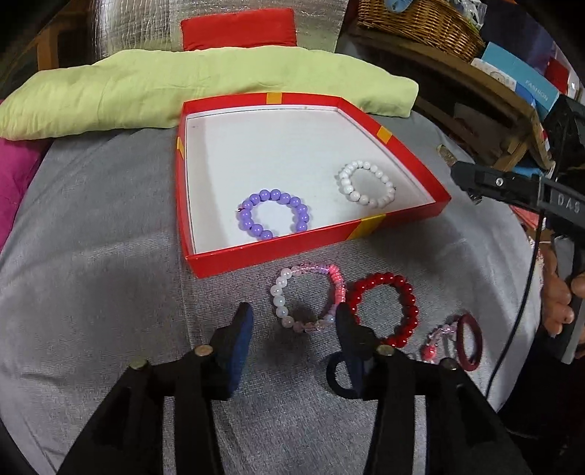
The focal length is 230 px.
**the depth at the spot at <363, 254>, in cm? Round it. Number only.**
18

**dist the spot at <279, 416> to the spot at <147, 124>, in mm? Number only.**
370

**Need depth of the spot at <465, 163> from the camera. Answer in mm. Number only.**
115

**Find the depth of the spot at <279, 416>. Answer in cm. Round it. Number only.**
10

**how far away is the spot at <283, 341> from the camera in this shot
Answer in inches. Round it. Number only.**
5

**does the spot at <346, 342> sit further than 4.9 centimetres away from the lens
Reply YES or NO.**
YES

